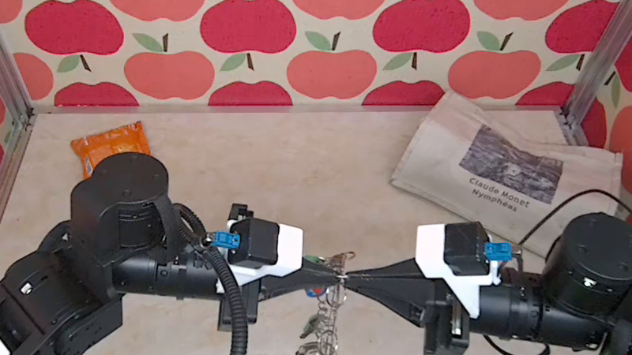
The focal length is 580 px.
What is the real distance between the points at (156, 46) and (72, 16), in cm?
16.8
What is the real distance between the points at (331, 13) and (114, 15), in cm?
41.9
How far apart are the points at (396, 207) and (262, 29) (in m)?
0.431
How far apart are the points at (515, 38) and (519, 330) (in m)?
0.843
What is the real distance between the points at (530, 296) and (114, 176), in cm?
34.4
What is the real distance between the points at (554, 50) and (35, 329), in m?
1.115
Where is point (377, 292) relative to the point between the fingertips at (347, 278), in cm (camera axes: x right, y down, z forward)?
2.6, 1.2, -0.1
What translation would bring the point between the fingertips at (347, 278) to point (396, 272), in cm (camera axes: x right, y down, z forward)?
3.8, -1.0, -2.6
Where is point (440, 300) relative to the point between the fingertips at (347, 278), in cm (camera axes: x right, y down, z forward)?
6.7, 0.7, -5.2
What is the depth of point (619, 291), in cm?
40.0
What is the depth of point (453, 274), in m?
0.421
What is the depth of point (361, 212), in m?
1.081
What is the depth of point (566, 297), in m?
0.425
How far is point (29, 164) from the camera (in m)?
1.157
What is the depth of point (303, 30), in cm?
114.0
